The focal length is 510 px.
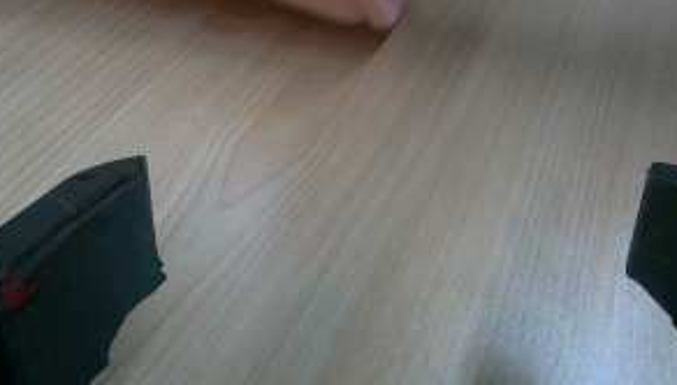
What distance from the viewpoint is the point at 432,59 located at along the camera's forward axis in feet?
0.61

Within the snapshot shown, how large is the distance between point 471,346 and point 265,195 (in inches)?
2.77

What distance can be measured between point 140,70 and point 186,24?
1.21 inches

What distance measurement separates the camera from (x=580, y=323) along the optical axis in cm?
12.7

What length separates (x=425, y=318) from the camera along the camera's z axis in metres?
0.13

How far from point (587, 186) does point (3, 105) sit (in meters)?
0.20

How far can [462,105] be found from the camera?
0.17 metres

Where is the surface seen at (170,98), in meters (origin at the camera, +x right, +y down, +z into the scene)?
(-0.059, -0.033, 0.175)

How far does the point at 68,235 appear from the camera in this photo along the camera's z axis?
0.07 metres

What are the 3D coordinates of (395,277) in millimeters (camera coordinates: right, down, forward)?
(15, 22, 135)

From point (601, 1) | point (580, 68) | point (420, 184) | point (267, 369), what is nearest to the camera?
point (267, 369)

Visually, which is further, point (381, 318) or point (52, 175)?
point (52, 175)

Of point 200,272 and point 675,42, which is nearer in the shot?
point 200,272

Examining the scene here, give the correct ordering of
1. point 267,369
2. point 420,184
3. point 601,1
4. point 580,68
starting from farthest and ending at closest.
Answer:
1. point 601,1
2. point 580,68
3. point 420,184
4. point 267,369

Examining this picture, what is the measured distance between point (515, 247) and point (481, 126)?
4.6 cm

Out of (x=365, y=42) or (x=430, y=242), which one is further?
(x=365, y=42)

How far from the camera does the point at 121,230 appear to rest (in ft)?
0.26

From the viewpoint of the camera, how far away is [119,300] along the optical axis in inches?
3.18

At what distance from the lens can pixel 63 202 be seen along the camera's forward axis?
0.240 feet

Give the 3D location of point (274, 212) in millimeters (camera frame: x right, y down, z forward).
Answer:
(-18, 6, 147)

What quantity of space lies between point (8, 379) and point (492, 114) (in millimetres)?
151

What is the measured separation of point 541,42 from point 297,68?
0.10 m

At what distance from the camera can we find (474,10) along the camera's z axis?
0.676ft
